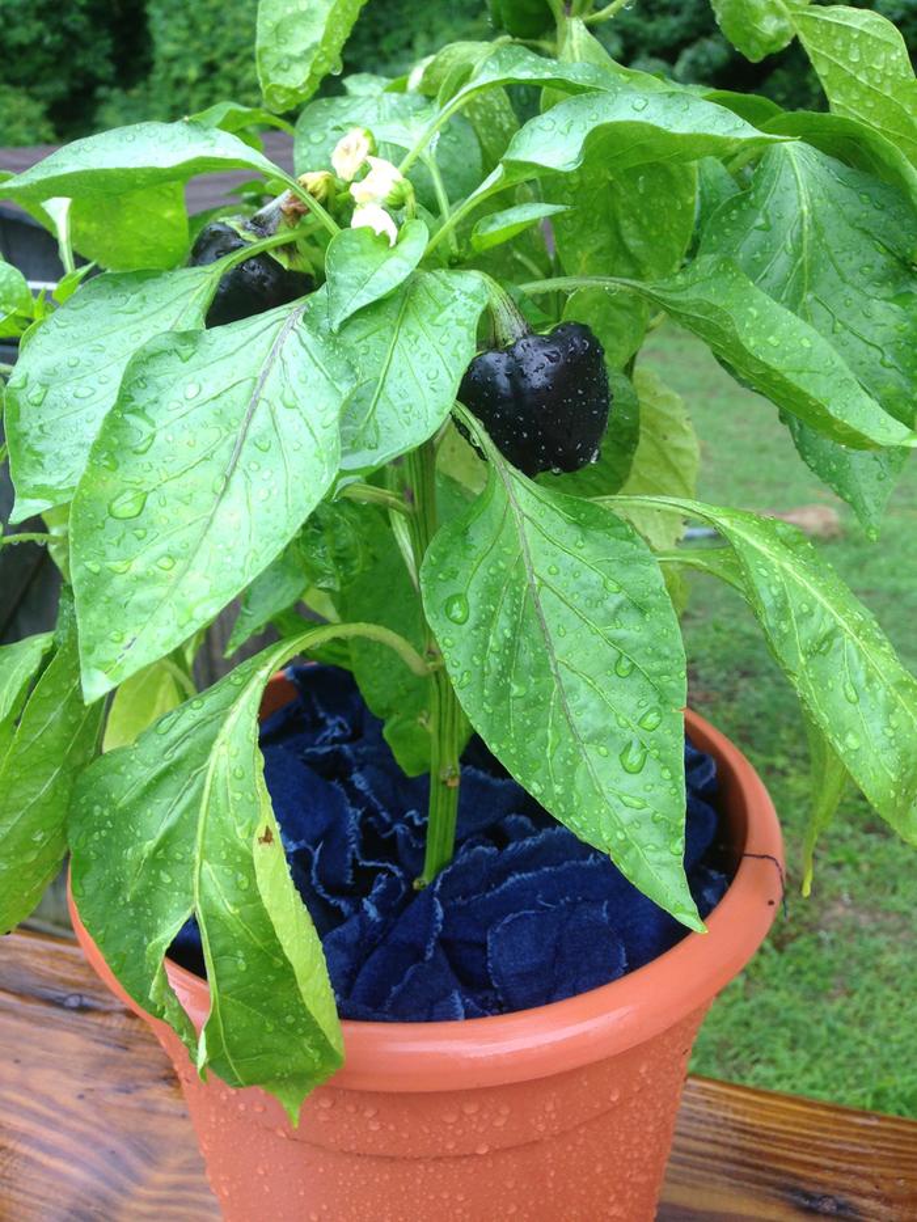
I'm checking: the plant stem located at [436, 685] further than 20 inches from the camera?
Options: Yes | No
Yes
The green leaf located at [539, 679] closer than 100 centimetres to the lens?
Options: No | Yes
Yes
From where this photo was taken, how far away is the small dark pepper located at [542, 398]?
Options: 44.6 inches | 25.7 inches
25.7 inches
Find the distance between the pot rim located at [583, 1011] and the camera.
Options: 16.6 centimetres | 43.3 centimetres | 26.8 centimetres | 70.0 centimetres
70.0 centimetres
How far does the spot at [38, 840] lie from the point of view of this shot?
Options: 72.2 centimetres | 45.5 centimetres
72.2 centimetres
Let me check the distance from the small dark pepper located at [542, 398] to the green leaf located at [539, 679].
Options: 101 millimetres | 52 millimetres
101 millimetres
